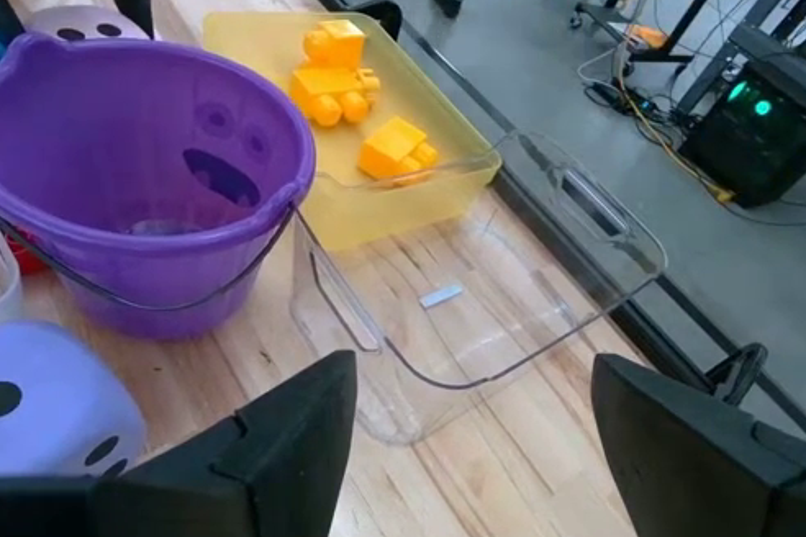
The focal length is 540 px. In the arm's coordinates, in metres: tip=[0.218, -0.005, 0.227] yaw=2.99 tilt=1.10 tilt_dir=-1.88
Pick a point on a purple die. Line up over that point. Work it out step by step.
Purple die: pixel (20, 408)
Going straight down, the gripper lands: below the picture
Gap right in the picture ~ -0.144 m
Gap up in the picture ~ 0.050 m
Picture right, in the arm's axes = (cos(yaw), sin(yaw)) = (cos(2.99), sin(2.99)) = (-0.989, 0.151)
Picture up, in the arm's axes = (-sin(yaw), cos(yaw)) = (-0.151, -0.989)
Move = gap right * picture right + gap up * picture up = -0.144 * (-0.989, 0.151) + 0.050 * (-0.151, -0.989) = (0.135, -0.071) m
Goal = tip + move = (0.218, -0.005) + (0.135, -0.071) = (0.353, -0.076) m
Length of the move = sqrt(0.135**2 + (-0.071)**2) = 0.153 m
Already lined up (within 0.02 m)? 0.153 >= 0.02, so no
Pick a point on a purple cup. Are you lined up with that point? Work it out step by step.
Purple cup: pixel (133, 146)
Going straight down, the gripper lands: below the picture
Gap right in the picture ~ -0.164 m
Gap up in the picture ~ 0.240 m
Picture right, in the arm's axes = (cos(yaw), sin(yaw)) = (cos(2.99), sin(2.99)) = (-0.989, 0.151)
Picture up, in the arm's axes = (-sin(yaw), cos(yaw)) = (-0.151, -0.989)
Move = gap right * picture right + gap up * picture up = -0.164 * (-0.989, 0.151) + 0.240 * (-0.151, -0.989) = (0.126, -0.262) m
Goal = tip + move = (0.218, -0.005) + (0.126, -0.262) = (0.344, -0.267) m
Length of the move = sqrt(0.126**2 + (-0.262)**2) = 0.291 m
Lined up (within 0.02 m)? 0.291 >= 0.02, so no
